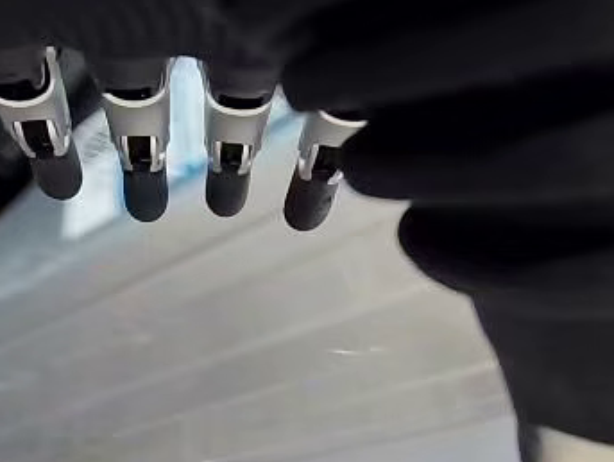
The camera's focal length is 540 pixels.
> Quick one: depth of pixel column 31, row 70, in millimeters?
Roughly 108 mm.
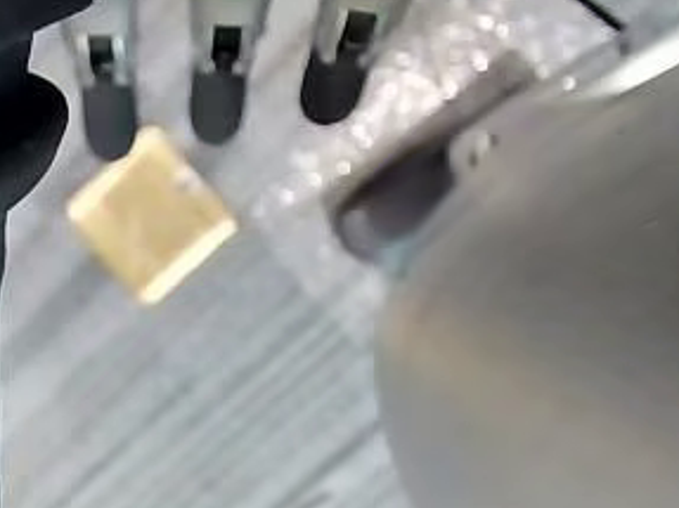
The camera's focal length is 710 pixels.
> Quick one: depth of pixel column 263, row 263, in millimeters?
Roughly 594 mm.
